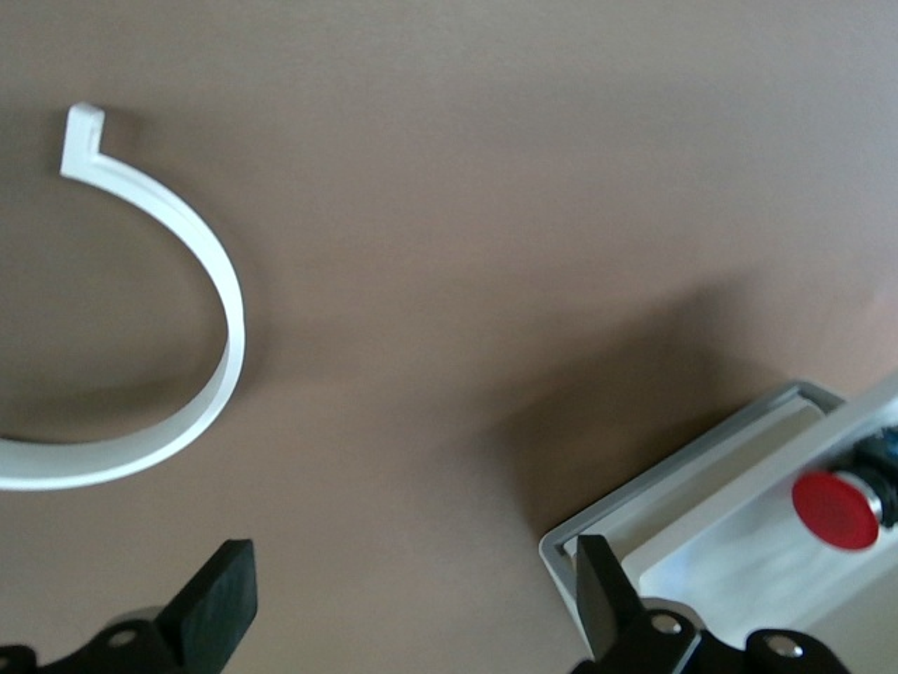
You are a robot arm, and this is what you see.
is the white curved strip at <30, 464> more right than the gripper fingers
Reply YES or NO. NO
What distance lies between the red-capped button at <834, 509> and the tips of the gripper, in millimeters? 248mm
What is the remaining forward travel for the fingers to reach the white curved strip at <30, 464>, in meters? 0.096m
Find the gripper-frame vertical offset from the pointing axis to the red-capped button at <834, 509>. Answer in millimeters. 37mm down
